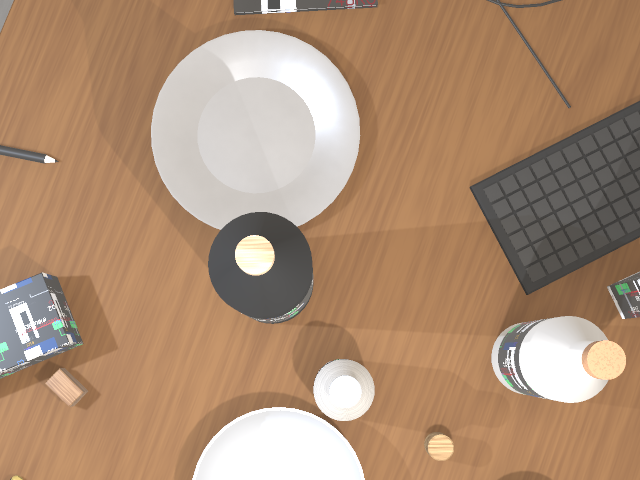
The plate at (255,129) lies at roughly one hundred eleven centimetres from the camera.
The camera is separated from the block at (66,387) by one hundred six centimetres.
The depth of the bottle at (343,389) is ninety-five centimetres.
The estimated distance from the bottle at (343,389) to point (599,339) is twenty-four centimetres.
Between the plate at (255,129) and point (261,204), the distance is eight centimetres.
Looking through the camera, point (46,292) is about one hundred three centimetres away.
